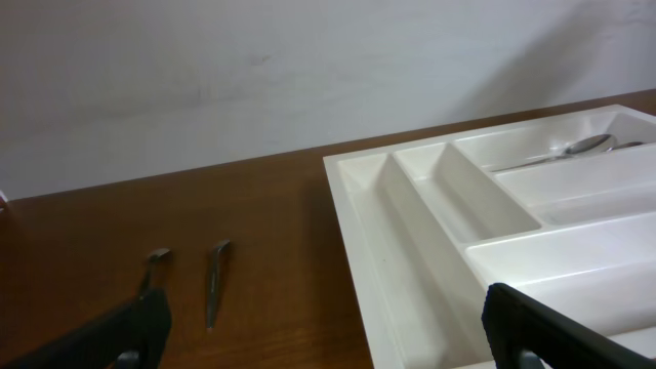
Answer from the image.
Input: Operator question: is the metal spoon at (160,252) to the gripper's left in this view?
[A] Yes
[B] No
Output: A
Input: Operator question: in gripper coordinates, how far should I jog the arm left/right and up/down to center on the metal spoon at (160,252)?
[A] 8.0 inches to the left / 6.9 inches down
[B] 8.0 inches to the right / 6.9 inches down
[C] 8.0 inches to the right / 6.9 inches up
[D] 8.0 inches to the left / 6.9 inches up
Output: A
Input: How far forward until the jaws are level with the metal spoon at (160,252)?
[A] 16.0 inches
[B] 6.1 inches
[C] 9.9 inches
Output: C
